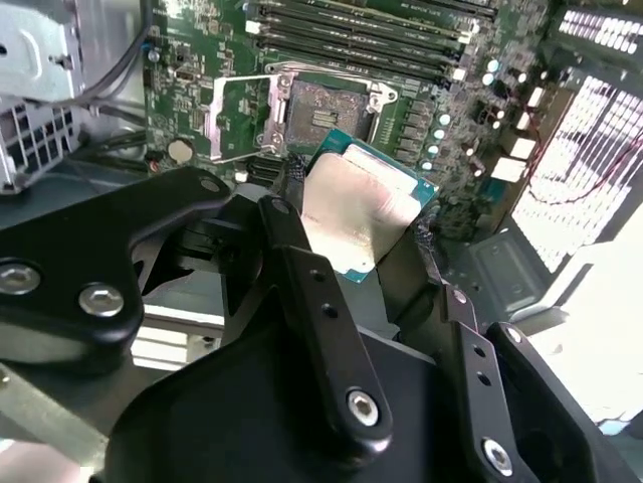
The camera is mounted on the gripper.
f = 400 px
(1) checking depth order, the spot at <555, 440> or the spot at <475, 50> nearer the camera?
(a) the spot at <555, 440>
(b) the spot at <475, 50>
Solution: a
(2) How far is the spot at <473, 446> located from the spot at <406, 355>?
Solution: 26 mm
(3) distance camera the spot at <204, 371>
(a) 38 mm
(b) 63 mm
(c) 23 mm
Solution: b
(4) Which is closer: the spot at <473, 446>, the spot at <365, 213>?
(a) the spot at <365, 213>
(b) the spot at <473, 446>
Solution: b
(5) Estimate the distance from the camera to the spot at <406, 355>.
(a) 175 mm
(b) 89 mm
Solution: b
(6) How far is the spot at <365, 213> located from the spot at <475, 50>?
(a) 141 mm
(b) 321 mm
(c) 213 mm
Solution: c
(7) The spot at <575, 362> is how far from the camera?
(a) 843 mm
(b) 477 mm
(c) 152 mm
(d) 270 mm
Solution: d
